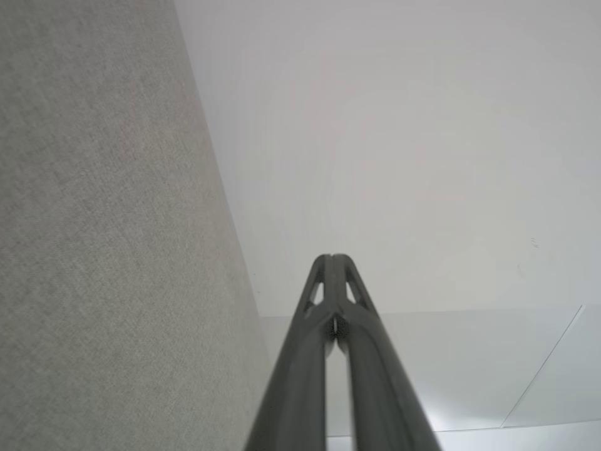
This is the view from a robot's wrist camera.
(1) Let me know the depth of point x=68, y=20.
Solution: ~0.176 metres.
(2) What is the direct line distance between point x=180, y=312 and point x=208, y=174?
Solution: ~0.160 metres.
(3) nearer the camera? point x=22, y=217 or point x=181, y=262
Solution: Point x=22, y=217.
